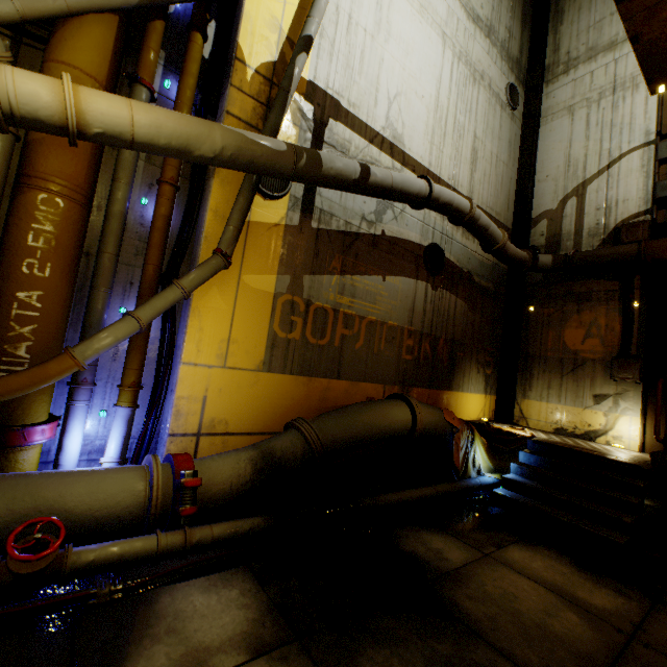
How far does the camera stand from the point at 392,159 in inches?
299

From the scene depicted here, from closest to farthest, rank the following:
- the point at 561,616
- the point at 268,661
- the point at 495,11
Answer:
the point at 268,661 < the point at 561,616 < the point at 495,11

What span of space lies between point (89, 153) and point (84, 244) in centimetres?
118

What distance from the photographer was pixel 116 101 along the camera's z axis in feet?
11.3

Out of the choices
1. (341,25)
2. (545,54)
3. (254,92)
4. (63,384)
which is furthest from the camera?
(545,54)

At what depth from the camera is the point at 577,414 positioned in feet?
29.3

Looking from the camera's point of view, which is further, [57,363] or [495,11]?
[495,11]

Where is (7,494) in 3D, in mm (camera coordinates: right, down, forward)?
(-2958, 1463, 3029)

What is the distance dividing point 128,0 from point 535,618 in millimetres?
8511

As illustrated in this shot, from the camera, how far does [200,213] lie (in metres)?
5.45

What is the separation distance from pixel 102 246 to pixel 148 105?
186 centimetres

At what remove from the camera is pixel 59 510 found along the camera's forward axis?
3.17 meters

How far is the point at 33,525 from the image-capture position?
9.98 feet

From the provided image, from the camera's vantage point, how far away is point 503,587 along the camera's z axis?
3.84 meters

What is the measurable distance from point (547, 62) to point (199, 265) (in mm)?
13750

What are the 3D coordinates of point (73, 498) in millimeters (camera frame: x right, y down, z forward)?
(-2545, 1617, 3264)

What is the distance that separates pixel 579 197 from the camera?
9.73 metres

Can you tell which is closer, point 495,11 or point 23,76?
point 23,76

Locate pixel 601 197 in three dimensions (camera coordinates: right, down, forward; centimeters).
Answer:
(749, -379, 930)

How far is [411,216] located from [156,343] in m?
6.17

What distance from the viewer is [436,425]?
671 cm

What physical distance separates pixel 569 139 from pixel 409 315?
805cm
